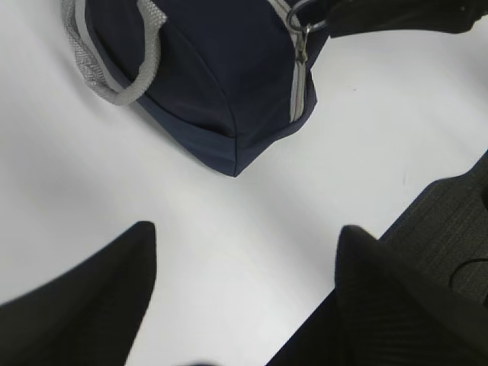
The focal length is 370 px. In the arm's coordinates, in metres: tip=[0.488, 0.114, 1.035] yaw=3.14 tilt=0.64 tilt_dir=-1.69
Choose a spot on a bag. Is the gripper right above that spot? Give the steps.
Bag: at (217, 69)
Where the gripper would land: (224, 272)
Gap right in the image ~ -0.012 m
Gap up in the image ~ 0.113 m
Image right, in the arm's axes = (cos(yaw), sin(yaw)) = (cos(3.14), sin(3.14)) = (-1.000, 0.002)
Image up, in the arm's axes = (-sin(yaw), cos(yaw)) = (-0.002, -1.000)
Move = gap right * image right + gap up * image up = -0.012 * (-1.000, 0.002) + 0.113 * (-0.002, -1.000) = (0.012, -0.113) m
Target = tip + move = (0.488, 0.114) + (0.012, -0.113) = (0.500, 0.001) m
Length of the move = sqrt(0.012**2 + (-0.113)**2) = 0.114 m
Lined up (within 0.02 m)? 0.114 >= 0.02, so no
